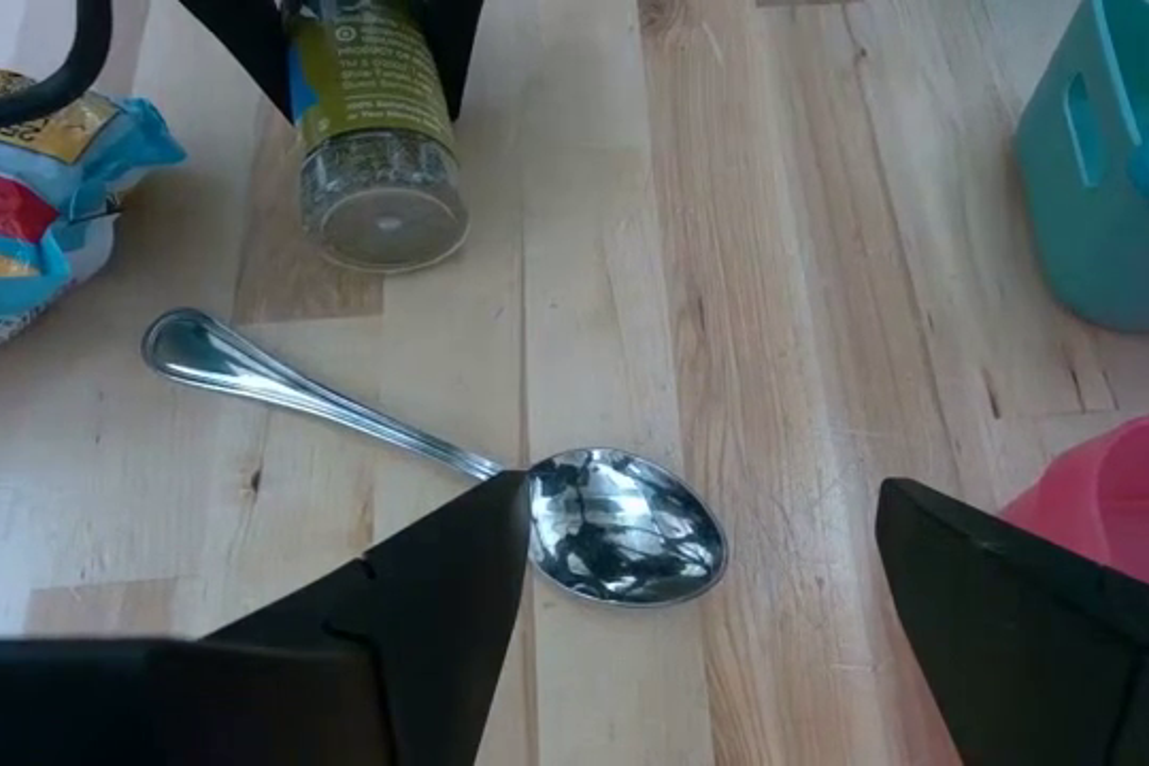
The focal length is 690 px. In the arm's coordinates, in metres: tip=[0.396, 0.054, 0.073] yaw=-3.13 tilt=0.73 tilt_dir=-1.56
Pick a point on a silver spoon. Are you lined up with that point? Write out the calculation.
Silver spoon: at (626, 541)
Going straight down, the gripper lands at: (685, 557)
Error right in the picture ≈ -0.015 m
Error up in the picture ≈ 0.003 m
Picture right, in the arm's axes = (cos(yaw), sin(yaw)) = (cos(-3.13), sin(-3.13)) = (-1.000, -0.012)
Picture up, in the arm's axes = (-sin(yaw), cos(yaw)) = (0.012, -1.000)
Move = error right × picture right + error up × picture up = -0.015 × (-1.000, -0.012) + 0.003 × (0.012, -1.000) = (0.015, -0.003) m
New position = tip + move = (0.396, 0.054) + (0.015, -0.003) = (0.411, 0.051) m
Distance to move = √(0.015² + (-0.003)²) = 0.015 m
Lined up (within 0.02 m)? 0.015 < 0.02, so yes
